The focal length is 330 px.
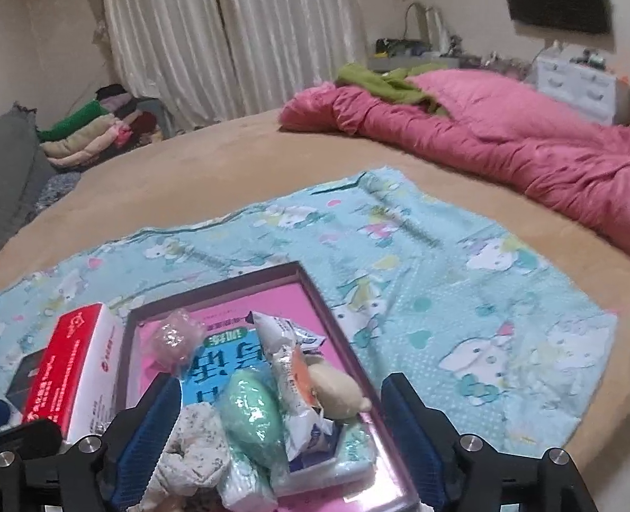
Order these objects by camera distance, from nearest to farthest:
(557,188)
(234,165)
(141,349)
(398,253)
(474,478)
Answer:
(474,478) → (141,349) → (398,253) → (557,188) → (234,165)

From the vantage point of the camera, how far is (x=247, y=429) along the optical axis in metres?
0.187

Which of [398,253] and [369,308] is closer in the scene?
[369,308]

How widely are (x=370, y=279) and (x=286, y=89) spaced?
2.779 m

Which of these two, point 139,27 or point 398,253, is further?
point 139,27

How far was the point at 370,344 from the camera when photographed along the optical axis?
30.7 cm

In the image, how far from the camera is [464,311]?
0.328 meters

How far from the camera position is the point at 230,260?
0.483 meters

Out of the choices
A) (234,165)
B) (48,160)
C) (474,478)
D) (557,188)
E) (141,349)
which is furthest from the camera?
(48,160)

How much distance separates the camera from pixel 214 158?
1.005 m

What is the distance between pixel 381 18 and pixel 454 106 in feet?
8.773

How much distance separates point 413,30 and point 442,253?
11.489ft

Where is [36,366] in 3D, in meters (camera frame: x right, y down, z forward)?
(-0.314, 0.117, 0.253)

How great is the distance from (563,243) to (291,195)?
1.680 ft

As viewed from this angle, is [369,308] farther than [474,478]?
Yes

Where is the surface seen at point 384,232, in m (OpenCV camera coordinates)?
(0.105, -0.036, 0.488)

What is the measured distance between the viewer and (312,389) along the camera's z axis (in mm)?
193

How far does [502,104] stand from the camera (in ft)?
2.349

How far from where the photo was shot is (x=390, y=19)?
2.640m

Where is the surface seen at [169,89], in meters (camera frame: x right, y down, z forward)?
(-1.178, -1.441, 2.307)

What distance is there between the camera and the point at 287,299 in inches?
15.04

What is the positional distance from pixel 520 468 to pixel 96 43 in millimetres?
3152

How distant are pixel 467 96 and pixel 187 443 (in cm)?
103.1
